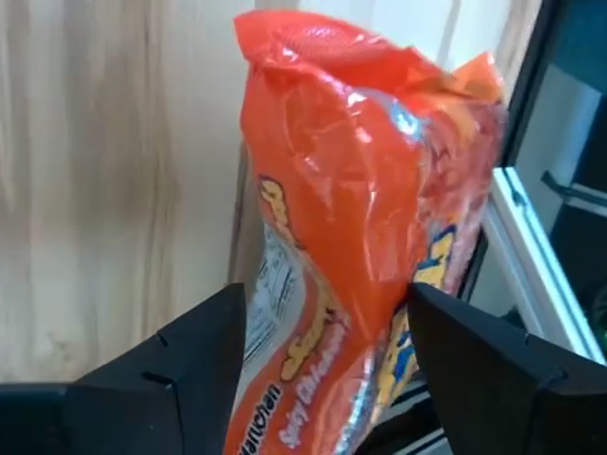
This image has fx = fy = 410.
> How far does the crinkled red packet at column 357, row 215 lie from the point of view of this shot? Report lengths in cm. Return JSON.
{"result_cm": 8.2}
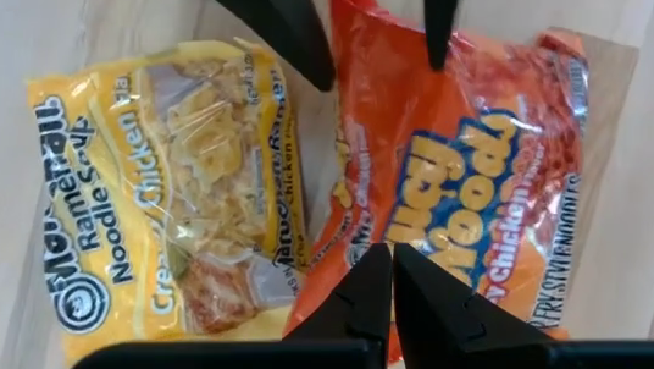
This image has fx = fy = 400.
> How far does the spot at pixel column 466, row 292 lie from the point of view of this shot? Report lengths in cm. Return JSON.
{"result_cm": 7.2}
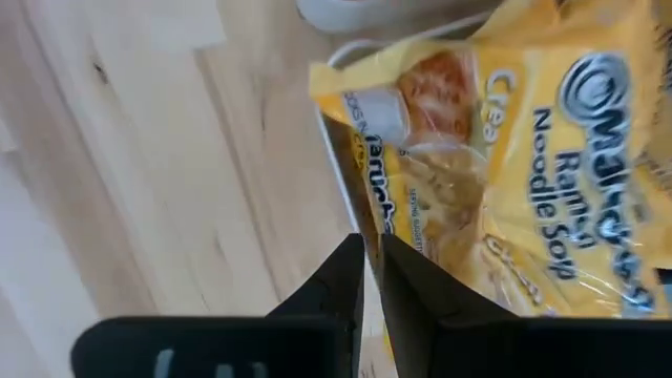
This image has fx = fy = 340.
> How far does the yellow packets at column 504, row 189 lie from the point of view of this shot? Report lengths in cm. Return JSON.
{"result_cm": 14.4}
